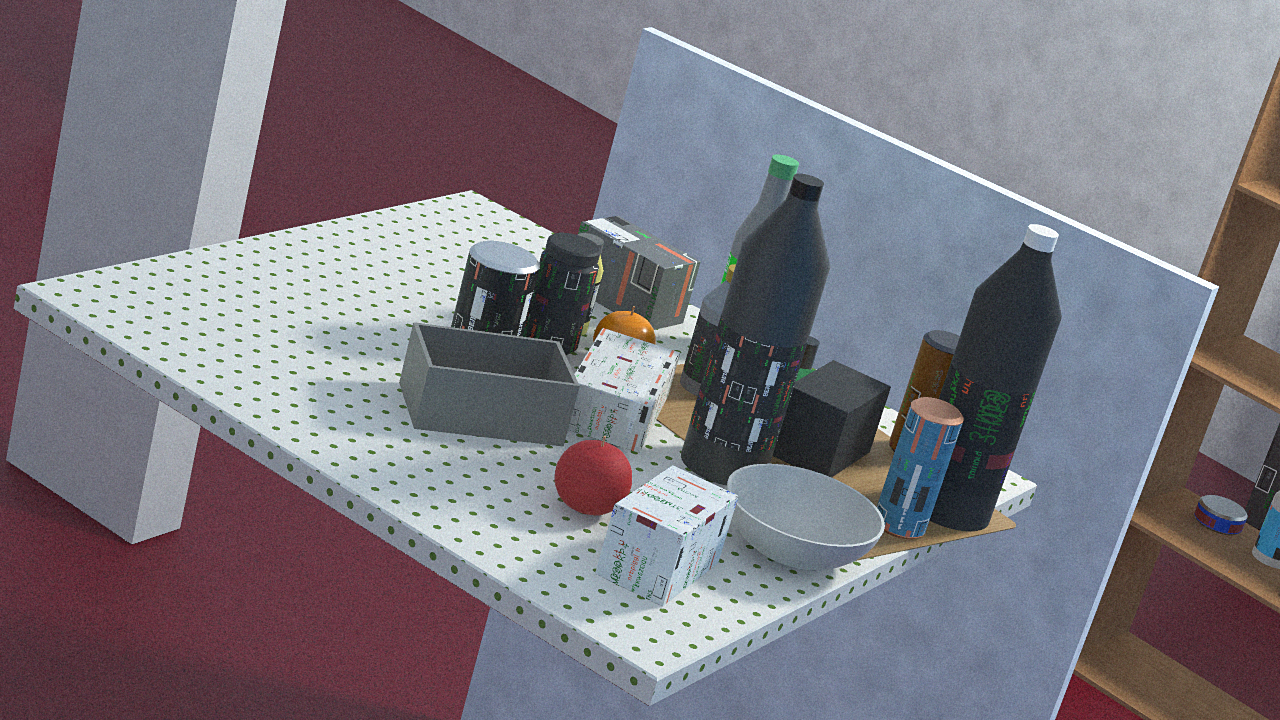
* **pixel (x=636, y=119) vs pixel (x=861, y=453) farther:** pixel (x=636, y=119)
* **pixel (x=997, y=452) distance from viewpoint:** 2.38 m
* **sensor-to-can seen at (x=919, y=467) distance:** 2.32 m
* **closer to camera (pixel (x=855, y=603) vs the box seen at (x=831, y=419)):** the box seen at (x=831, y=419)
